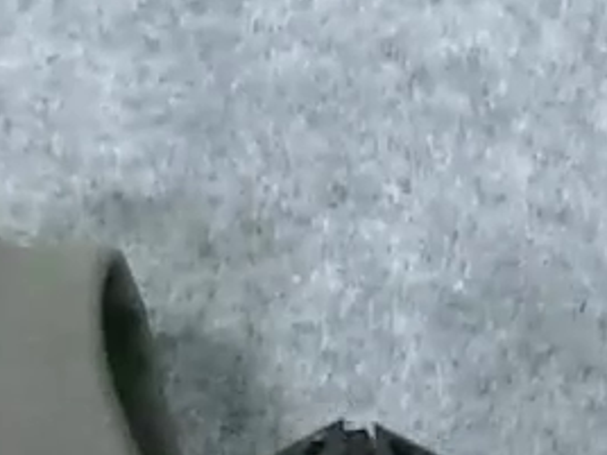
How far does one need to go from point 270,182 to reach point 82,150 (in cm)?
3.0

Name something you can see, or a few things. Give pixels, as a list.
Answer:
- sleeve cuff (1, 401)

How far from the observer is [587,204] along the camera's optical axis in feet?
0.560

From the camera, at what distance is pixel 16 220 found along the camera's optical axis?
171 mm

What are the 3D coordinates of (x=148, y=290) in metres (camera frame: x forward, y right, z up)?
(0.169, -0.024, -0.010)

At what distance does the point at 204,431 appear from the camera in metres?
0.164

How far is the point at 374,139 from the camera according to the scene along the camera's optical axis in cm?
17.3

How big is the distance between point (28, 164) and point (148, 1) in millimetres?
33

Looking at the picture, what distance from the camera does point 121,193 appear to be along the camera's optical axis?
0.172 metres

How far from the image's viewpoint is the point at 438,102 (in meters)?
0.175

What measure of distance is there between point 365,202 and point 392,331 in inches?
0.86

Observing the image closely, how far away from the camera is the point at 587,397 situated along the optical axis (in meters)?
0.164

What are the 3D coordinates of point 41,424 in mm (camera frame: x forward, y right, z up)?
(134, -33, -25)

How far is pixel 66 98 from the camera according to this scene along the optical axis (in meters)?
0.175
